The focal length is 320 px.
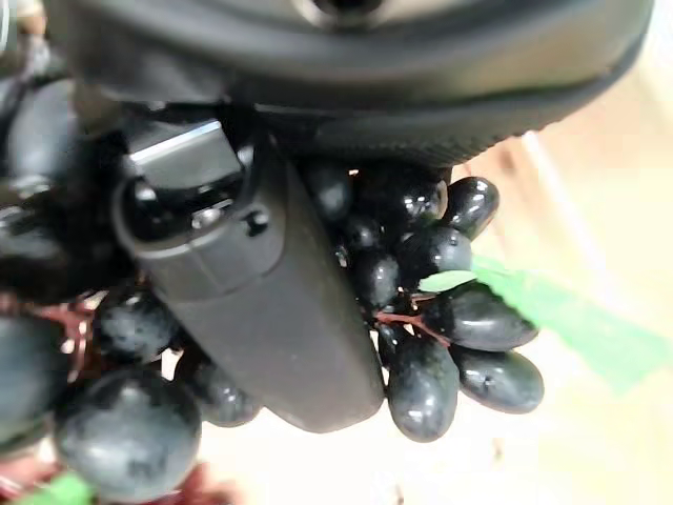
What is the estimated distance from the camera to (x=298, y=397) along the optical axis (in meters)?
0.085

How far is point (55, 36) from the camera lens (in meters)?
0.044

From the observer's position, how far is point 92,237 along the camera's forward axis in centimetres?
6.8

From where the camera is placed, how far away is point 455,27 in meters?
0.042

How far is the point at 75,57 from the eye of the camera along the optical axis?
0.046 meters

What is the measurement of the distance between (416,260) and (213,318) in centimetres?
5.6

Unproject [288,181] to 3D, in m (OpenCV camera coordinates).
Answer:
(-0.009, -0.015, 0.061)

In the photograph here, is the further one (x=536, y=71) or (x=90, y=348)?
(x=90, y=348)

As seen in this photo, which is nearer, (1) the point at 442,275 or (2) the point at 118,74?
(2) the point at 118,74

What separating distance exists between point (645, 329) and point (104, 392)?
13.4cm

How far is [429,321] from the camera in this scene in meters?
0.098

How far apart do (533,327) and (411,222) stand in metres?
0.049

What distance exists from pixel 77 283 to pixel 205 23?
0.062 metres

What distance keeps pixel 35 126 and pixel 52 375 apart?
0.050 m

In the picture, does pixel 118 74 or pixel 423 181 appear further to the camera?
pixel 423 181

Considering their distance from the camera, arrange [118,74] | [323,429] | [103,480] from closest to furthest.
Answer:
1. [118,74]
2. [103,480]
3. [323,429]

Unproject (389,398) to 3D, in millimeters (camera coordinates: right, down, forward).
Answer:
(17, 41, 95)

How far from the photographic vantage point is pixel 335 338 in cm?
7.5

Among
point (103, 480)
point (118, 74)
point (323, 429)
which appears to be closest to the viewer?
point (118, 74)

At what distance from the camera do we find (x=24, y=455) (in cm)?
7.0

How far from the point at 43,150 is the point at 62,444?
61mm

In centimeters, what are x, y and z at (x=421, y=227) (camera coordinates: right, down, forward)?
(2.5, -1.0, 9.0)

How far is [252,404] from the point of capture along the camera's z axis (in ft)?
0.276
